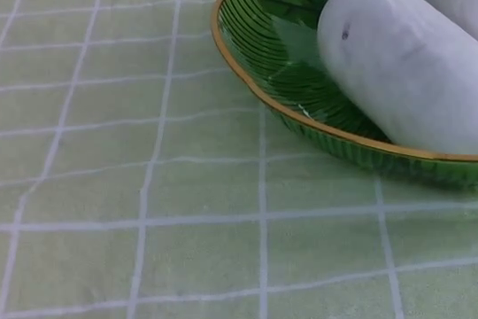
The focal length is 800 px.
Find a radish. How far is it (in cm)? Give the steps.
Position in the image: (422, 78)
Edges: (378, 126), (463, 30)
Span in the image = sqrt((463 - 378)^2 + (126 - 30)^2) = 128 px
Physical span: about 5.3 cm
Distance from the camera = focal length * physical span / span in the image = 800 * 5.3 / 128 = 33.1 cm
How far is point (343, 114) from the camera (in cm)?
37.3
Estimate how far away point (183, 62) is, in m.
0.418
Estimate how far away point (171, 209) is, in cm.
32.7
